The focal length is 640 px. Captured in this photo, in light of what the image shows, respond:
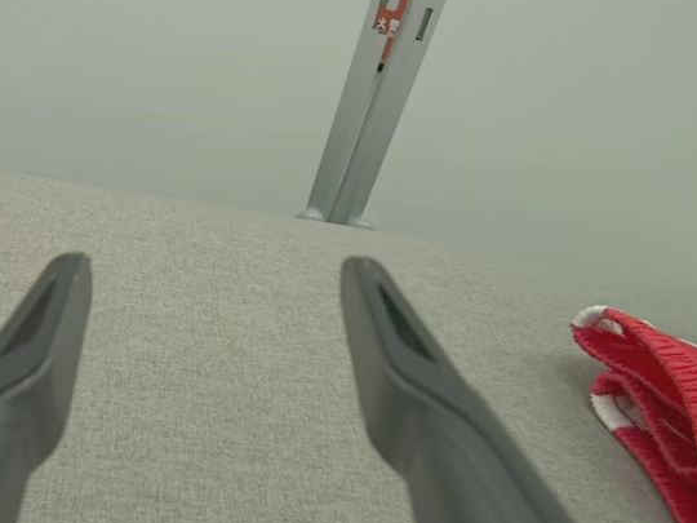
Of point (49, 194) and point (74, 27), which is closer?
point (49, 194)

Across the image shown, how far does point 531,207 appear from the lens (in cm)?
87.3

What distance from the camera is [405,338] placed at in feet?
0.310

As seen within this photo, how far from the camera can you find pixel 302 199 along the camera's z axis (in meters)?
0.795

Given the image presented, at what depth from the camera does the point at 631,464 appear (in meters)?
0.338

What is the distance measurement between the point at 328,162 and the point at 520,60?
0.785 feet

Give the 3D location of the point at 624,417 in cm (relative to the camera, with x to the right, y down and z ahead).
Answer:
(13.5, 7.8, 35.7)

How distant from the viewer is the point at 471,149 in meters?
0.811

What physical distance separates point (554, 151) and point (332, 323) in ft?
1.877

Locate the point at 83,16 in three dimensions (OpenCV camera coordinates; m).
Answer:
(-0.275, -0.262, 0.617)

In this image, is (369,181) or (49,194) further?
(369,181)

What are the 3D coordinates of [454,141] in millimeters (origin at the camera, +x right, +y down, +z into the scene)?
(123, -145, 801)

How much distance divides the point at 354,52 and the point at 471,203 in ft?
0.837

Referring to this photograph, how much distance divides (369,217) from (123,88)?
0.346 m

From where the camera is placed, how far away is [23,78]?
63.3 centimetres

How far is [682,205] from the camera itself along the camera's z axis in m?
0.925

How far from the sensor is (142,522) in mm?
217

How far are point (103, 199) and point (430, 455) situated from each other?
378mm

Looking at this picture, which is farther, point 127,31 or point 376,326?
point 127,31

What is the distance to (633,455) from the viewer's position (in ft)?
1.127

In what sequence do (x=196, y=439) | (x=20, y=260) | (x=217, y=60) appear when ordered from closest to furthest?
(x=196, y=439)
(x=20, y=260)
(x=217, y=60)

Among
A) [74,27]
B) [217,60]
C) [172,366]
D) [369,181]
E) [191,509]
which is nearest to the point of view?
[191,509]

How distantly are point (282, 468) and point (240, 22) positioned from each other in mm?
538
